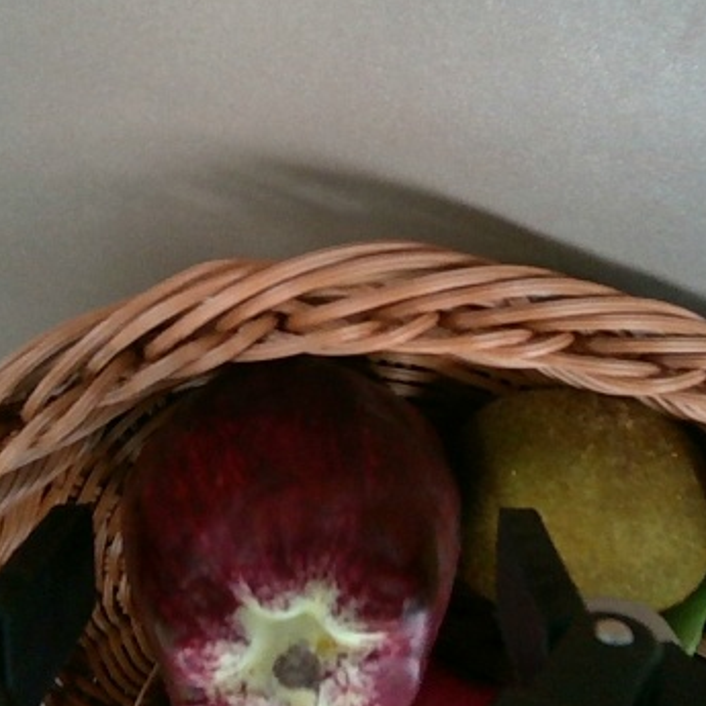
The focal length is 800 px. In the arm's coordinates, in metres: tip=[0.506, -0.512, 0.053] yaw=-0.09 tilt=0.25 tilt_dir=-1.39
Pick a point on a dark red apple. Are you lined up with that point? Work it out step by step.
Dark red apple: at (287, 531)
Where the gripper would land: (294, 562)
Gap right in the image ≈ 0.000 m
Gap up in the image ≈ 0.025 m
Image right, in the arm's axes = (cos(yaw), sin(yaw)) = (cos(-0.09), sin(-0.09)) = (0.996, -0.090)
Image up, in the arm's axes = (-sin(yaw), cos(yaw)) = (0.090, 0.996)
Move = gap right * image right + gap up * image up = 0.000 * (0.996, -0.090) + 0.025 * (0.090, 0.996) = (0.002, 0.025) m
Target = tip + move = (0.506, -0.512) + (0.002, 0.025) = (0.508, -0.487) m
Distance to move = sqrt(0.002^2 + 0.025^2) = 0.025 m
Lined up (within 0.02 m)? 0.025 >= 0.02, so no
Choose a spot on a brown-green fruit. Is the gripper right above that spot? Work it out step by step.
Brown-green fruit: at (594, 479)
Where the gripper would land: (294, 562)
Gap right in the image ≈ 0.068 m
Gap up in the image ≈ 0.008 m
Image right, in the arm's axes = (cos(yaw), sin(yaw)) = (cos(-0.09), sin(-0.09)) = (0.996, -0.090)
Image up, in the arm's axes = (-sin(yaw), cos(yaw)) = (0.090, 0.996)
Move = gap right * image right + gap up * image up = 0.068 * (0.996, -0.090) + 0.008 * (0.090, 0.996) = (0.068, 0.002) m
Target = tip + move = (0.506, -0.512) + (0.068, 0.002) = (0.574, -0.510) m
Distance to move = sqrt(0.068^2 + 0.002^2) = 0.068 m
Lined up (within 0.02 m)? 0.068 >= 0.02, so no
